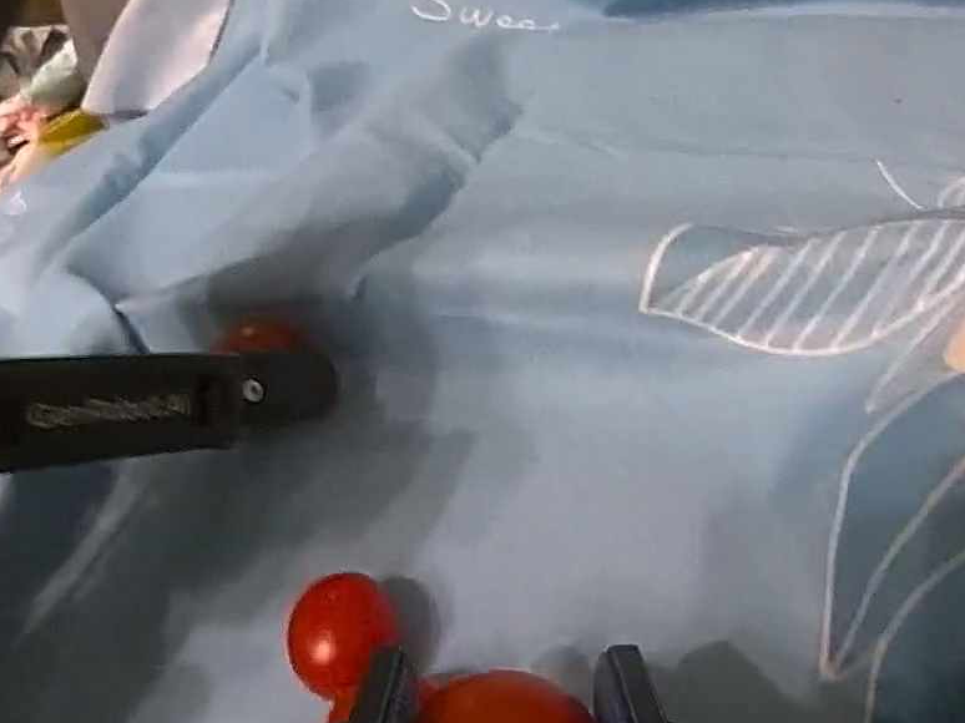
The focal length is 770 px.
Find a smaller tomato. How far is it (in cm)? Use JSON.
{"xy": [338, 628], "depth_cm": 16.1}
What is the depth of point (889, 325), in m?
0.165
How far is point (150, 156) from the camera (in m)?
0.390
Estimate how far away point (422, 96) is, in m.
0.304
